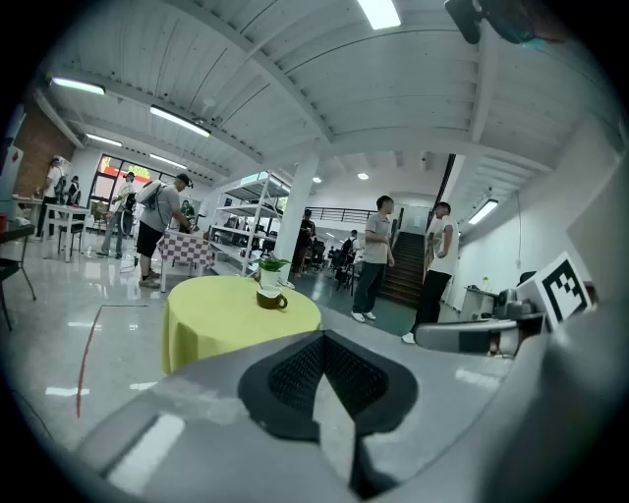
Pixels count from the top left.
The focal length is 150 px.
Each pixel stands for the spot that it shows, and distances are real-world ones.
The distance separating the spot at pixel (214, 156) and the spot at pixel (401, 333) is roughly 18.4 feet.
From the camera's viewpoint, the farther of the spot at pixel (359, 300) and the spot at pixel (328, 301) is the spot at pixel (328, 301).
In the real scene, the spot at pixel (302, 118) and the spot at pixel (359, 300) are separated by 8.9 feet, point to point.
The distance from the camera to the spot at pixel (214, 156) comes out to 10.4 feet.
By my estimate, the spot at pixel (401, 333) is 5.2 feet from the camera.
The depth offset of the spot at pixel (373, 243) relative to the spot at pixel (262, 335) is 4.5 feet.
